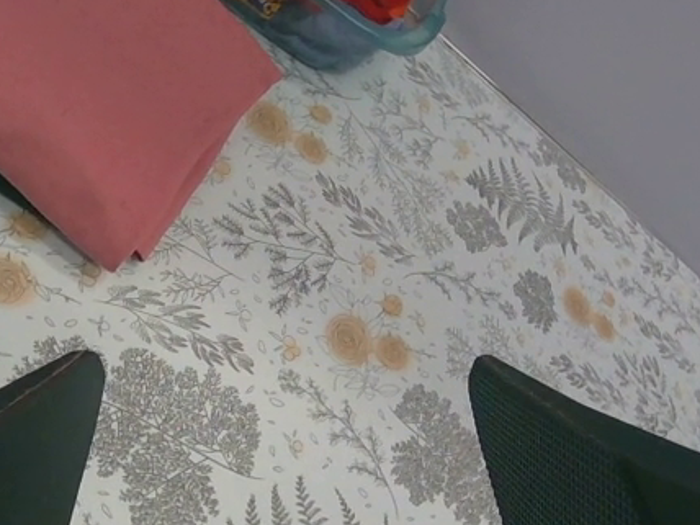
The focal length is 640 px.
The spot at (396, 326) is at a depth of 509 mm.
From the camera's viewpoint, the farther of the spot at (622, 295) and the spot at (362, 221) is the spot at (622, 295).
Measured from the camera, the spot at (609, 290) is 700 mm away.
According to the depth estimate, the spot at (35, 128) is 342 mm from the camera.
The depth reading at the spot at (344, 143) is 551 mm.
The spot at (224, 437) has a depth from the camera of 392 mm.
